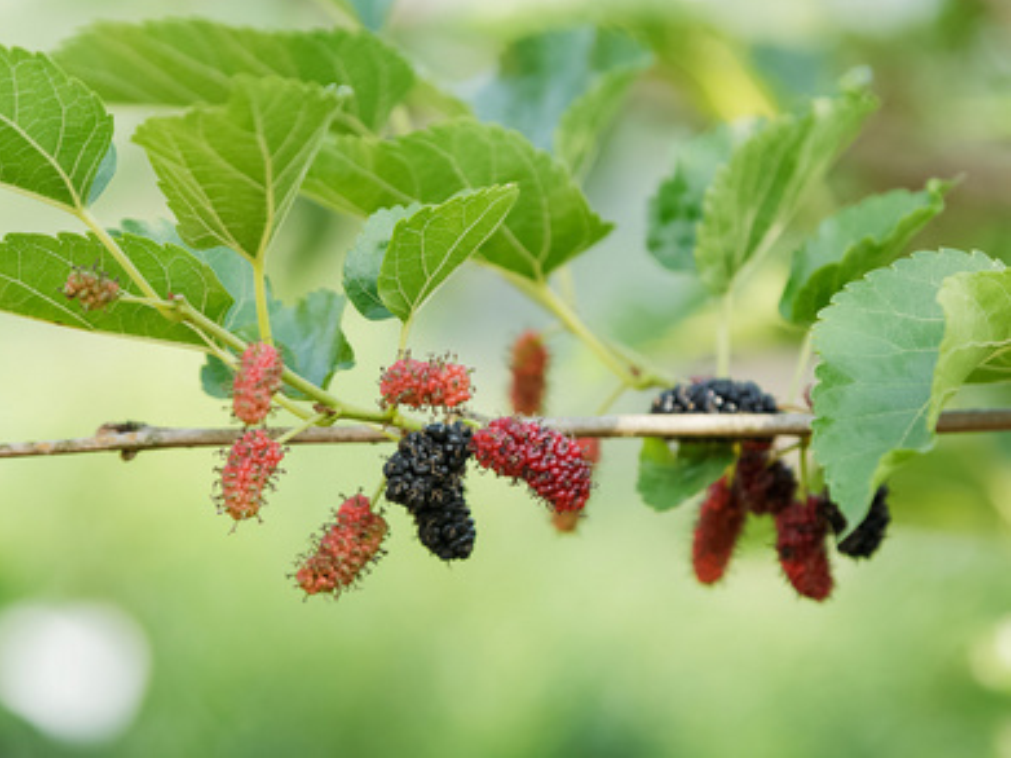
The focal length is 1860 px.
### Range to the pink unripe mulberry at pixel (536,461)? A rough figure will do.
Approx. 326 millimetres

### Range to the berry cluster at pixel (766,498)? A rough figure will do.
Approx. 384 millimetres

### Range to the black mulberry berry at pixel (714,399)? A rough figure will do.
Approx. 371 millimetres

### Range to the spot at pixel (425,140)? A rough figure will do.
Approx. 363 millimetres

